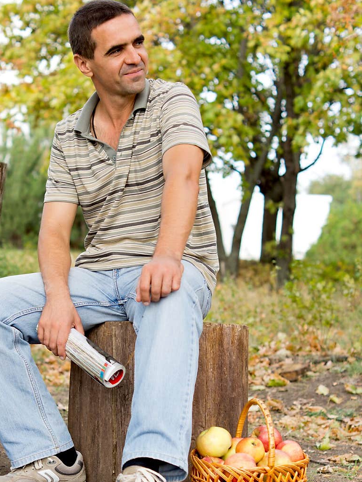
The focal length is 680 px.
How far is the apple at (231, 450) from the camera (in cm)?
255.1
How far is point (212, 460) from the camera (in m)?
2.453
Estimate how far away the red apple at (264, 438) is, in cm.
270.3
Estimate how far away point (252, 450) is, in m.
2.510
